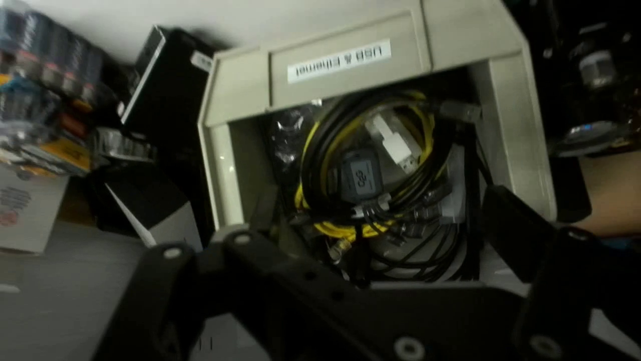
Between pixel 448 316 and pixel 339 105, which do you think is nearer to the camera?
pixel 448 316

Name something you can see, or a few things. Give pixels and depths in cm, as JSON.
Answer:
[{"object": "bin", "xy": [410, 49], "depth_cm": 21.8}]

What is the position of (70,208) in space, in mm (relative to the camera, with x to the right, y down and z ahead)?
(-267, 28, 391)

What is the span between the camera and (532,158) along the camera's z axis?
0.213 meters

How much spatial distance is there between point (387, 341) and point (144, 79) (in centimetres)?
25.6

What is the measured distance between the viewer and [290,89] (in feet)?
0.785

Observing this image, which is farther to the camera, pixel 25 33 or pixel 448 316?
pixel 25 33

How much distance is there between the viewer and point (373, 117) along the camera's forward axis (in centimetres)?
29.1

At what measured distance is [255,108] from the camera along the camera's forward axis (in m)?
0.249

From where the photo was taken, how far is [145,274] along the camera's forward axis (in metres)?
0.096

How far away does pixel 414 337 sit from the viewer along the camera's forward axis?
7.0cm

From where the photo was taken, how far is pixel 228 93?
0.856 feet

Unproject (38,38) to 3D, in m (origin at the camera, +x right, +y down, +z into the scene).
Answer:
(-0.188, -0.095, 0.244)

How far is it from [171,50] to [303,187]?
141mm

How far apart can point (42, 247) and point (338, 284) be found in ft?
1.159

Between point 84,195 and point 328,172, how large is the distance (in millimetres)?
284

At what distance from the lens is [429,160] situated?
30.3 cm

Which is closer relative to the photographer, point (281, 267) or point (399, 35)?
point (281, 267)
